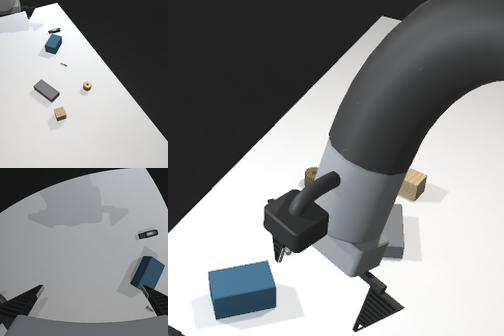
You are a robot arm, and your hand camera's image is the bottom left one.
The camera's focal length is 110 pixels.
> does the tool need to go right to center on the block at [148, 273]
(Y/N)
Y
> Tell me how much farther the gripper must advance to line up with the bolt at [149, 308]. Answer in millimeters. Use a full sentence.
Only counting the approach direction, the bolt at [149, 308] is forward of the fingertip plane by 102 mm.
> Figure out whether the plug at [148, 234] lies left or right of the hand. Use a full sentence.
The plug at [148, 234] is positioned to the gripper's right.
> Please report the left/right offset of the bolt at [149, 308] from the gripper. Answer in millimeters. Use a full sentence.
Taken left-right from the claw, the bolt at [149, 308] is located 152 mm right.
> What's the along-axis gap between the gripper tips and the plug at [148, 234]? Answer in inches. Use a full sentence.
The gripper's remaining advance to be level with the plug at [148, 234] is 5.9 in.
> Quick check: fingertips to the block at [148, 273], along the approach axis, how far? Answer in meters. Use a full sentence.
In the gripper's forward direction, the gap from the tips to the block at [148, 273] measures 0.098 m.
